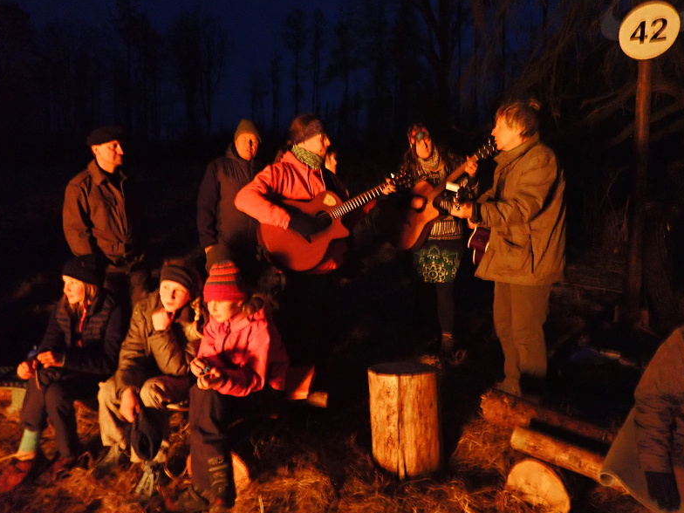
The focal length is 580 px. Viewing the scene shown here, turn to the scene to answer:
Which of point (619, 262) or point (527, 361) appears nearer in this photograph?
point (527, 361)

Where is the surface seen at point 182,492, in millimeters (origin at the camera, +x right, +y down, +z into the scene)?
(-893, 1324, 3271)

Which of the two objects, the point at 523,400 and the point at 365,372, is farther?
the point at 365,372

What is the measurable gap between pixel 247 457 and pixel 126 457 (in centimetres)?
78

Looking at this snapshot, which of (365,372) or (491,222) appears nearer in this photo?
(491,222)

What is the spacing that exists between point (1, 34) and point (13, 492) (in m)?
16.1

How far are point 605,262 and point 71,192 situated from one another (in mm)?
7000

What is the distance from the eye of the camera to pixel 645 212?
16.7 feet

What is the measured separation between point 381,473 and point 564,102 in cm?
693

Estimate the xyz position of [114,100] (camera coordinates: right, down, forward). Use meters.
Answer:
(-10.87, -7.45, 27.92)

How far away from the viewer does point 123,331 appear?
382 cm

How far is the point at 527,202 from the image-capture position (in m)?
3.27

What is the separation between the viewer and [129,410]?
11.0 feet

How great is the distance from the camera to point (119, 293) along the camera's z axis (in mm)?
4236

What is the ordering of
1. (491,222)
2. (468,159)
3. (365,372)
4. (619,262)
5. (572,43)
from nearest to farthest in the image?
(491,222) < (468,159) < (365,372) < (572,43) < (619,262)

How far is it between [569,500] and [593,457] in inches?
10.0

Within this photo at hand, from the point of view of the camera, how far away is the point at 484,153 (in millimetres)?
3839

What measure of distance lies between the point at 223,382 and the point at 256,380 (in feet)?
0.79

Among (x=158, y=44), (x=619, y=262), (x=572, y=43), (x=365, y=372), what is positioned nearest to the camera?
(x=365, y=372)

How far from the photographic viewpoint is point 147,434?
10.8 feet

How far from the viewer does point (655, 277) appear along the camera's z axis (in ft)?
17.1

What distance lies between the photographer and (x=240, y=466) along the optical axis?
3.30 meters

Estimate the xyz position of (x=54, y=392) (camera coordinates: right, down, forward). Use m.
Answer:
(-1.73, 0.82, 3.52)
